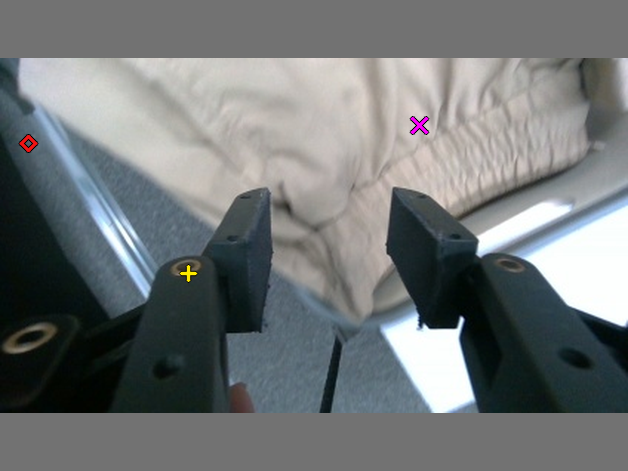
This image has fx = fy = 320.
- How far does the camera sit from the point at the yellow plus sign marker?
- 7.2 centimetres.
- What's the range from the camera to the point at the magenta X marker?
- 21.4 centimetres.
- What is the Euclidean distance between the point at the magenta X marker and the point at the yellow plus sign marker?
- 19.2 centimetres.
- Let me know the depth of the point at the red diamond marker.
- 96.7 centimetres.
